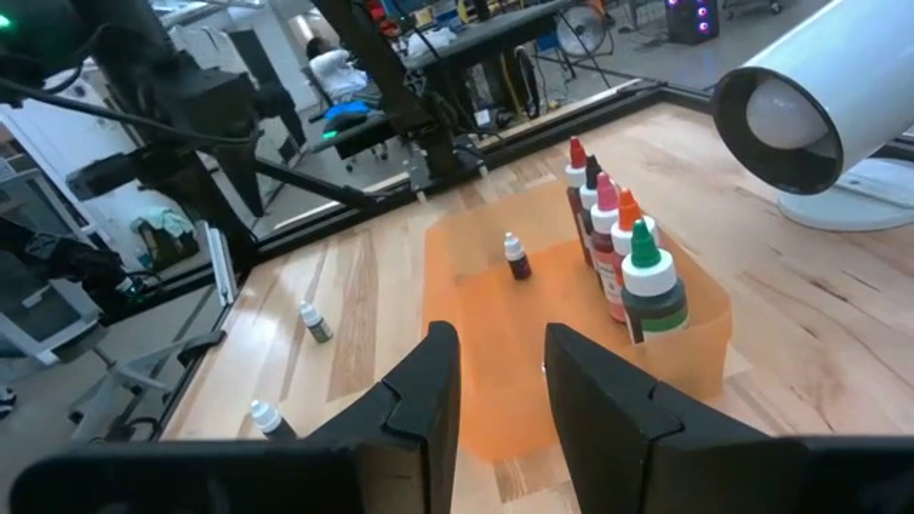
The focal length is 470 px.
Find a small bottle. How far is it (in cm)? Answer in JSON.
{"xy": [654, 304], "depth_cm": 24.9}
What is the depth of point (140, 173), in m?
0.341
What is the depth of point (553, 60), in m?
4.470
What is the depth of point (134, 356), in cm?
255.2
